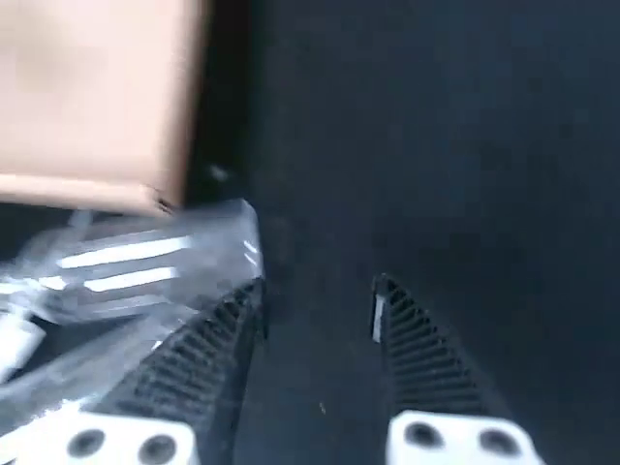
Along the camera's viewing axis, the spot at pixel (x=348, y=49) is 9.1 inches out.
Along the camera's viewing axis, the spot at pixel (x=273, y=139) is 8.8 inches out.
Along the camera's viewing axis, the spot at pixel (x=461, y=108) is 9.2 inches out.
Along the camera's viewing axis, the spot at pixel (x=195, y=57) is 8.5 inches out.
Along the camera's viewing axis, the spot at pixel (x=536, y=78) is 9.5 inches out.
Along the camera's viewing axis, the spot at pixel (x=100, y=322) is 8.1 inches out.
